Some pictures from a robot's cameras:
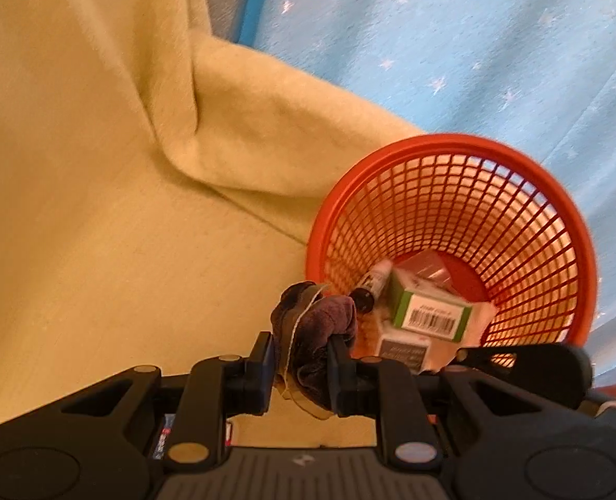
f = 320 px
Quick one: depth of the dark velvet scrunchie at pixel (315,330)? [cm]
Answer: The depth is 12.6 cm.
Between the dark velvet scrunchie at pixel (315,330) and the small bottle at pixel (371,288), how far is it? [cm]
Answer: 14.6 cm or so.
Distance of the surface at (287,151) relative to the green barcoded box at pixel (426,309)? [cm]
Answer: About 18.5 cm, straight-line.
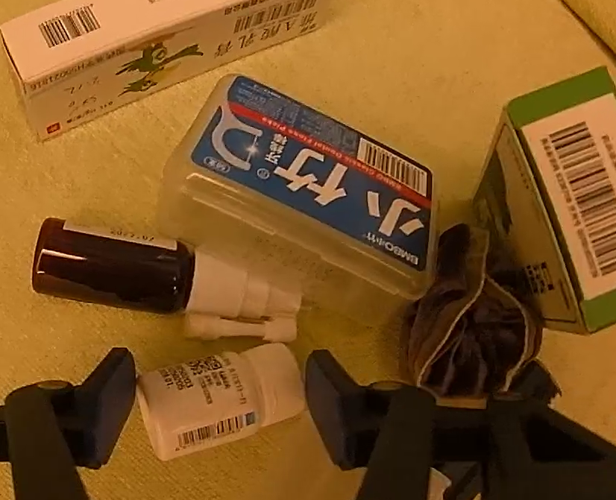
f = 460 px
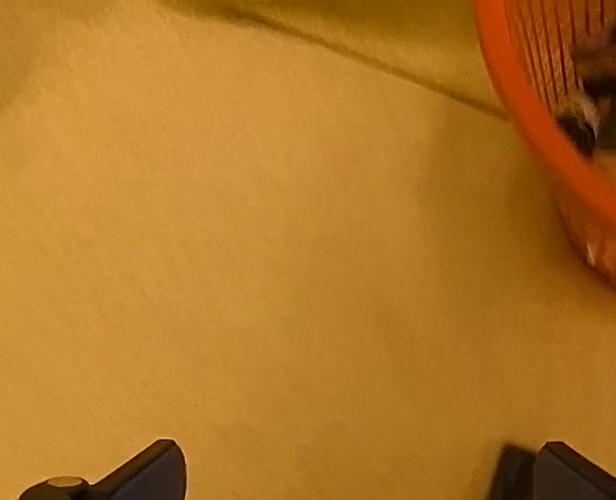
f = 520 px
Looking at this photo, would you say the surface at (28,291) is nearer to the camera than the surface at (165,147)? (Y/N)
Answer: Y
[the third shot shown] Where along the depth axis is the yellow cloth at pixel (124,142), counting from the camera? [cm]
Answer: That's 24.7 cm.
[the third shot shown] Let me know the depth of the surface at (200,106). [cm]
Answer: It's 25.8 cm away.
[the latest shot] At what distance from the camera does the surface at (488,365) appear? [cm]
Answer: Somewhere near 23.1 cm.
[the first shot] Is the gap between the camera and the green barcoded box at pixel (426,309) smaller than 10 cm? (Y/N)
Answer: N
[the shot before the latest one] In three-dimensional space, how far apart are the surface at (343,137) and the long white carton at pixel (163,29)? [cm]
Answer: About 6.7 cm.
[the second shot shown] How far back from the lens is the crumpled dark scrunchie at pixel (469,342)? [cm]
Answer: The camera is 13.9 cm from the crumpled dark scrunchie at pixel (469,342).
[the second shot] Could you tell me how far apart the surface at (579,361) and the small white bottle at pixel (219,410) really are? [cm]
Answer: Close to 16.9 cm.
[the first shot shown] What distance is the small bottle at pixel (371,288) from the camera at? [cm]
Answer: Close to 26.3 cm.
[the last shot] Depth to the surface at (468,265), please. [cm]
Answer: Estimated at 25.3 cm.
